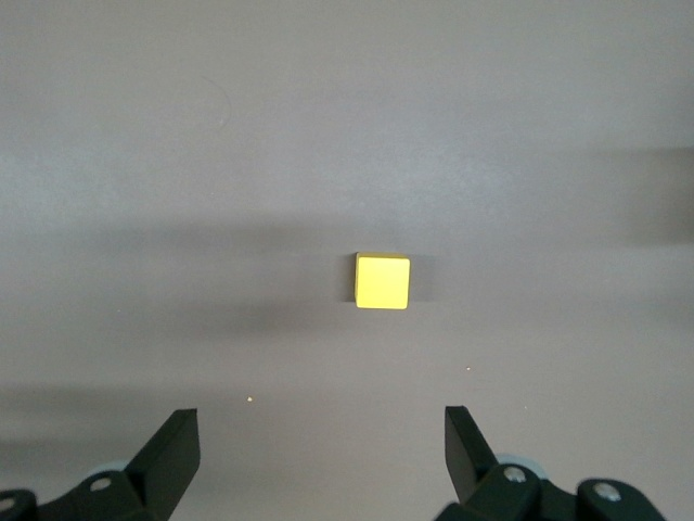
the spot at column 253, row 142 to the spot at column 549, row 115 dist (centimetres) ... 31
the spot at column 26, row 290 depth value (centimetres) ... 45
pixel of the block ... column 384, row 280
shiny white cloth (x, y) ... Not in this picture.
